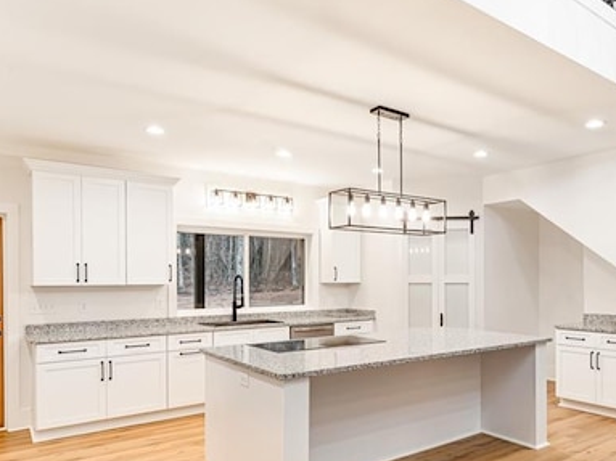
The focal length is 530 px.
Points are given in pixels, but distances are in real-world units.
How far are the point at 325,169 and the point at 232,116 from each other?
191 cm

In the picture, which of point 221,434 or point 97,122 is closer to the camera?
point 221,434

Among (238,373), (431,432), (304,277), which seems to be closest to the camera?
(238,373)

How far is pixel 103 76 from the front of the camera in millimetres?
3405

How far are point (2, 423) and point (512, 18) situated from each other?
17.6 ft

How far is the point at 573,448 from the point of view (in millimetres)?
3805

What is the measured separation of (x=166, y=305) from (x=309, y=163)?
2.15m

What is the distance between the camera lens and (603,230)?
184 inches

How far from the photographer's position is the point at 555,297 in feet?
20.5

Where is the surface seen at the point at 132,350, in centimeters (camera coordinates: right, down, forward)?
(-158, 111, 506)

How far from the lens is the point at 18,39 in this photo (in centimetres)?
293

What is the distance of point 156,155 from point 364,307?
3.20 meters

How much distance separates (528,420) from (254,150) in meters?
3.37

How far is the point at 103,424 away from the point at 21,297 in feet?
4.58

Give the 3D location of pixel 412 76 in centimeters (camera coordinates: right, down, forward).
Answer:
(62, -91, 309)

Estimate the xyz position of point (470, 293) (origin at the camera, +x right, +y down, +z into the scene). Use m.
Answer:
(1.91, 0.74, 5.96)

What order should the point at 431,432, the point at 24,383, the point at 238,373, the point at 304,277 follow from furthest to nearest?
the point at 304,277, the point at 24,383, the point at 431,432, the point at 238,373

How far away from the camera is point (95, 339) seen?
4890 millimetres

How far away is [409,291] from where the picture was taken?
21.5 ft

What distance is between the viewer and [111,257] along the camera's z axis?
17.4 feet

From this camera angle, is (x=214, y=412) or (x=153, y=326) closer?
(x=214, y=412)

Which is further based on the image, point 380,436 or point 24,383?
point 24,383

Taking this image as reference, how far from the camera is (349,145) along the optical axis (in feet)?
15.6
